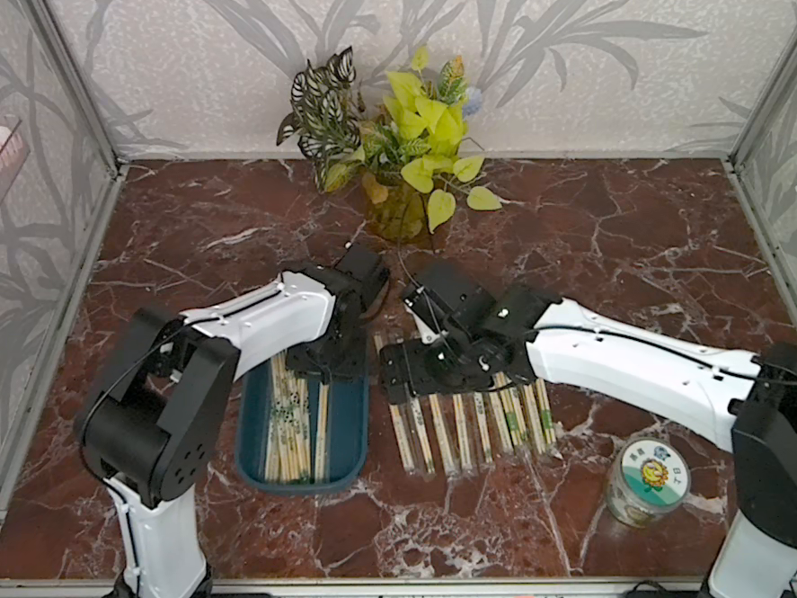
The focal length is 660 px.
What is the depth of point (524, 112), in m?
1.21
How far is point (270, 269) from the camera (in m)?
1.08
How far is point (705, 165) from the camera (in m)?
1.23
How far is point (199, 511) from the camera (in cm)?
83.7
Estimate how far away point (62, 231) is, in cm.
112.7
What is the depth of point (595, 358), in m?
0.55
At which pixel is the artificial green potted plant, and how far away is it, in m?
(405, 154), 0.929 m
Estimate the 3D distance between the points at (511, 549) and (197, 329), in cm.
51.6
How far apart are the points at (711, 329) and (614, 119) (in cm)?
41.6
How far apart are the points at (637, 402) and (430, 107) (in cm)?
50.7
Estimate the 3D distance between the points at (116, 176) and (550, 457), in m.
0.91
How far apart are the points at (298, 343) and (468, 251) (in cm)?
49.4
